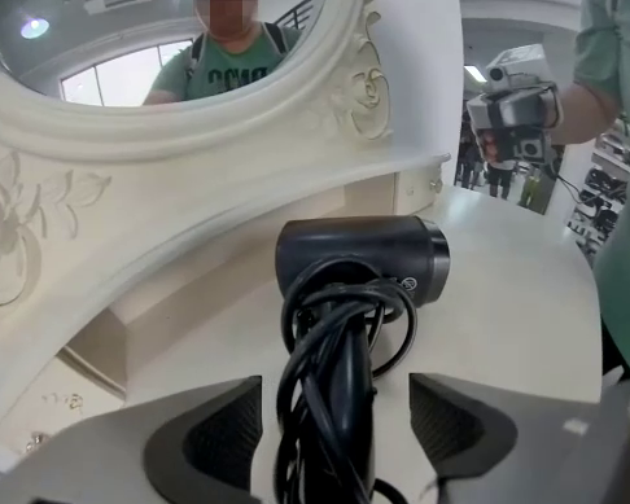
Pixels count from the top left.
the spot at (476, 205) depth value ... 13 in.
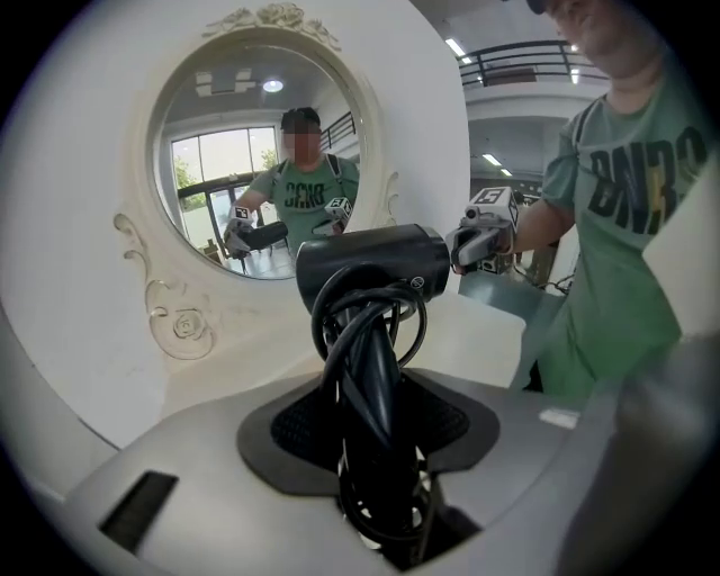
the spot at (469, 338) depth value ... 16 in.
